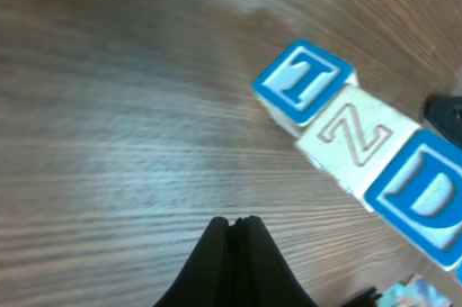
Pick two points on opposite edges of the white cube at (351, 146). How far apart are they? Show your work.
Actual span: about 3.0 cm
Opposite edges: (333, 176), (380, 100)
Apparent span = sqrt((380 - 333)^2 + (176 - 100)^2) = 89 px
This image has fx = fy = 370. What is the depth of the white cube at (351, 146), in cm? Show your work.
Distance = focal length * actual span / apparent span = 370 * 3.0 / 89 = 12.5 cm
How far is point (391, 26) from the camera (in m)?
0.196
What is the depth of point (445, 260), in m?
0.098
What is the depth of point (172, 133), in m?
0.138
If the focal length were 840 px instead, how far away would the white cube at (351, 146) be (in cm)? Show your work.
Distance = focal length * actual span / apparent span = 840 * 3.0 / 89 = 28.3 cm
